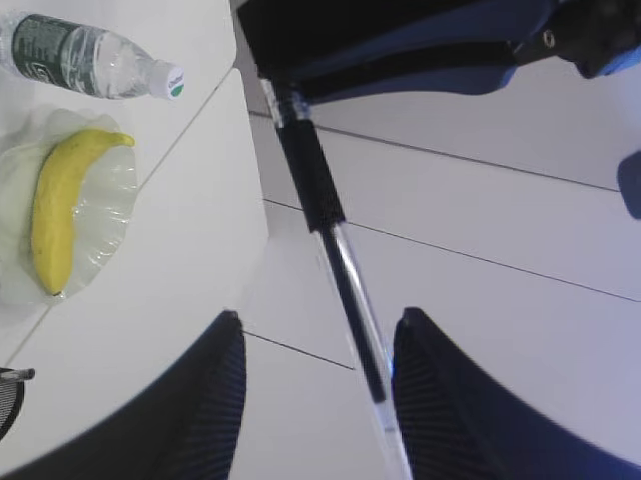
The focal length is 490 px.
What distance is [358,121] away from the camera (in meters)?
1.670

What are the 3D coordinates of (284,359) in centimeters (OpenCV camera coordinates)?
(-9.5, 35.0, 123.7)

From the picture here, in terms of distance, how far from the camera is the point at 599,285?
1285 mm

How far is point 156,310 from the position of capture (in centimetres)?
90.6

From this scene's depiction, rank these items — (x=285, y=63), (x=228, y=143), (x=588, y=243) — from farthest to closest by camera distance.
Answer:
(x=588, y=243), (x=228, y=143), (x=285, y=63)

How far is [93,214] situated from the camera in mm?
624

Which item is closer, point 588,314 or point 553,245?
point 588,314

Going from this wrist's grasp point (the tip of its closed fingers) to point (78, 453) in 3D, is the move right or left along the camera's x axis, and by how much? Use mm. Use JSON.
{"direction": "left", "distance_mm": 31}

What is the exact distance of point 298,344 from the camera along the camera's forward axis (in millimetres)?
1259

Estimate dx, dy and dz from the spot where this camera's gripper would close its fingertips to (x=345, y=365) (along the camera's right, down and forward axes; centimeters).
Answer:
(5.7, 33.4, 109.7)

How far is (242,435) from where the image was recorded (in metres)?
1.125

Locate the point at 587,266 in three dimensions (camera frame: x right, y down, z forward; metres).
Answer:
(0.707, 0.123, 1.322)

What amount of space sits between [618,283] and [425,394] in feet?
4.646

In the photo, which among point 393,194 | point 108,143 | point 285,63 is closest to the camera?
point 285,63

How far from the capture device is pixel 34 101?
52.0cm

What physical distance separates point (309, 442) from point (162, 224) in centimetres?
61.3

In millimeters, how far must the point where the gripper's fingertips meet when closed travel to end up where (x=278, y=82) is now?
75

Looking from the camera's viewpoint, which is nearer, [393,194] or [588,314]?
[588,314]

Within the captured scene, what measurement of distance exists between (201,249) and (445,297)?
2.148 feet

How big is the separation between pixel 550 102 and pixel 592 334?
63.6 cm

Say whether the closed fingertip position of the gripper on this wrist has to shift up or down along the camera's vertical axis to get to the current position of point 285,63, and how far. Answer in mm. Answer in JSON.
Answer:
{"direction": "up", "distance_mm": 73}

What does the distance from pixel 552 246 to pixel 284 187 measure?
2.652ft

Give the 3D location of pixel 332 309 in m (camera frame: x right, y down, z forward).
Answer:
(0.025, 0.238, 1.314)

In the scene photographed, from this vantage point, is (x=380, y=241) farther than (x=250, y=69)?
No

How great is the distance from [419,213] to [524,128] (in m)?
0.397

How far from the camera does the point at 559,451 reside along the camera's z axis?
65 mm

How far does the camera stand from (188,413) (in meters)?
0.075
